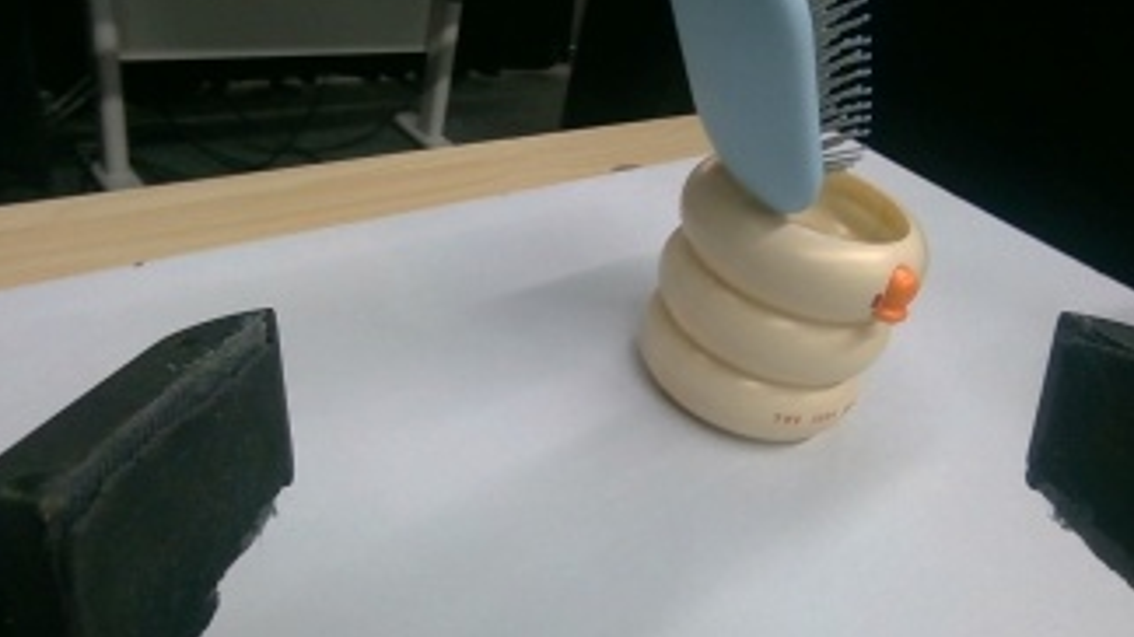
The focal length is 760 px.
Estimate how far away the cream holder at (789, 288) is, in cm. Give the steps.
True size ≈ 9.2 cm
Opposite edges: (664, 260), (887, 334)
Size in pixels = √((887 − 664)² + (334 − 260)²) = 235 px
Distance = focal length × true size ÷ size in pixels = 760 × 9.2 ÷ 235 = 29.8 cm
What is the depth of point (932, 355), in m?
0.420
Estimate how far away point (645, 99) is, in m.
1.656
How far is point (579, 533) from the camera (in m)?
0.258
